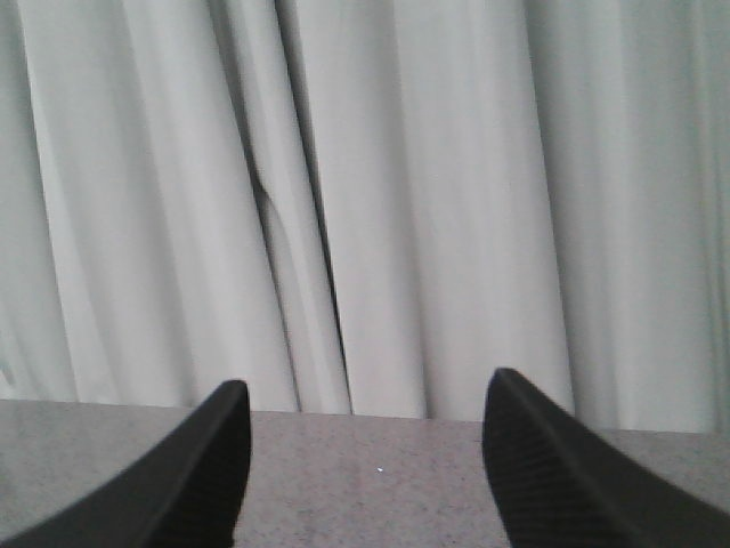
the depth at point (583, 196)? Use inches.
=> 22.8 inches
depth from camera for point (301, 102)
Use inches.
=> 25.3 inches
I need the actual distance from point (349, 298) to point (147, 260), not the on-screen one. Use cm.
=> 30.1 centimeters
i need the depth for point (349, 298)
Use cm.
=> 65.7 centimeters
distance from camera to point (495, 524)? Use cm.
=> 48.5 centimeters
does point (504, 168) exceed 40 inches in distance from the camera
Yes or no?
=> No
